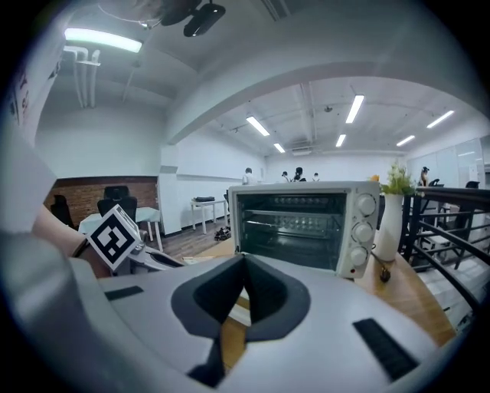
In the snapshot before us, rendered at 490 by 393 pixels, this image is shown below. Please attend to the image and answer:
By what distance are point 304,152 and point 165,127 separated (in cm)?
569.4

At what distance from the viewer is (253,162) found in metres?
5.509

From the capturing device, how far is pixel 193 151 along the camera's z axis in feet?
9.647

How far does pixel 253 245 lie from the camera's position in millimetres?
434

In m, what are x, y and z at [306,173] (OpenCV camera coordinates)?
(2.966, -1.195, 5.330)

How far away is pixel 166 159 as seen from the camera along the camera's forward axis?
2126 mm

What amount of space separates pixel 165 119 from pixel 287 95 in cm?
314.3

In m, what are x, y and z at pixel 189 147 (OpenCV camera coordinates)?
(-1.567, -1.363, 2.818)

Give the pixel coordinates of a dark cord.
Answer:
(383, 272)

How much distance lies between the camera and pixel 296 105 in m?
2.752

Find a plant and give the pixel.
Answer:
(392, 223)

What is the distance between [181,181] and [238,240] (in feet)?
9.672

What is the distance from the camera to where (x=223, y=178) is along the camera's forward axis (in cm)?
397.1

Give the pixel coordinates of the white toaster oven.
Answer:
[306, 223]

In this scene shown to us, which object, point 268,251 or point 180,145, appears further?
point 180,145

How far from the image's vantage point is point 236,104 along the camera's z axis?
125.6 cm

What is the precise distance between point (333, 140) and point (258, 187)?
252.05 inches

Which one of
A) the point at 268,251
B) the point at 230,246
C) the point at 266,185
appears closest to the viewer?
the point at 266,185

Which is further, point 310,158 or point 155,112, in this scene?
point 310,158

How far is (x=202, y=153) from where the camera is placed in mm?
3154
